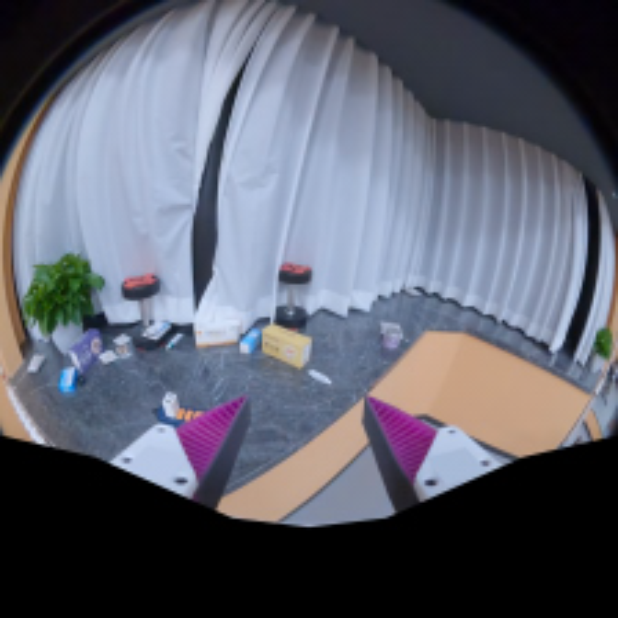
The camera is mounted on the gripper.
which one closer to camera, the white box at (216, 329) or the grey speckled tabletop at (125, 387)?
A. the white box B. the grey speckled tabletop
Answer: B.
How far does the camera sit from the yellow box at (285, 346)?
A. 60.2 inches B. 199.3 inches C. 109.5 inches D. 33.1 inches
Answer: D.
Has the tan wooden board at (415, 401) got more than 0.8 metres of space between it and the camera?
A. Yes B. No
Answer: A.
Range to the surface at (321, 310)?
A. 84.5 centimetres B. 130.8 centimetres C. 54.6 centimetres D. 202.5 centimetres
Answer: B.
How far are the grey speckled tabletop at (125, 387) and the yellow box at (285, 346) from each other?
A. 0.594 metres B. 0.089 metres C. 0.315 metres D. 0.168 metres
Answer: A.
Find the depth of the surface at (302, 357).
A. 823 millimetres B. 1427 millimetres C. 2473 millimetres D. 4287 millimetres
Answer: A.
